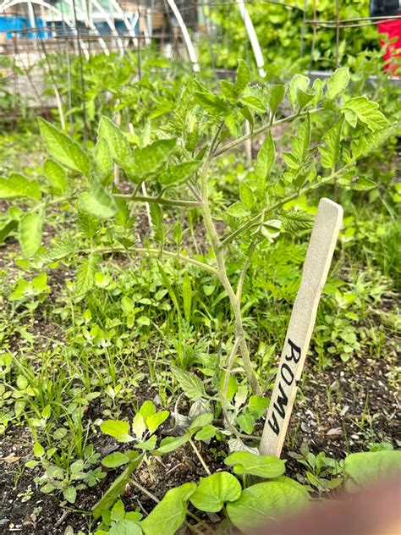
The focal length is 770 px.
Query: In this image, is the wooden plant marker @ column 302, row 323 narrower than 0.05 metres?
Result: Yes
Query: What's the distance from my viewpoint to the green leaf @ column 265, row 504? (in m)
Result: Roughly 0.686 metres from the viewpoint.
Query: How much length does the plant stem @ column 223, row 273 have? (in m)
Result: It's 0.260 metres long.
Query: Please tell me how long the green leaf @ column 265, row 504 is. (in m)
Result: 0.070 metres or so.
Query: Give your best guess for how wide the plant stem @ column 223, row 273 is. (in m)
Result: Just about 0.008 metres.
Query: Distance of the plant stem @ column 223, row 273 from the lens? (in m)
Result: Depth: 0.756 metres.
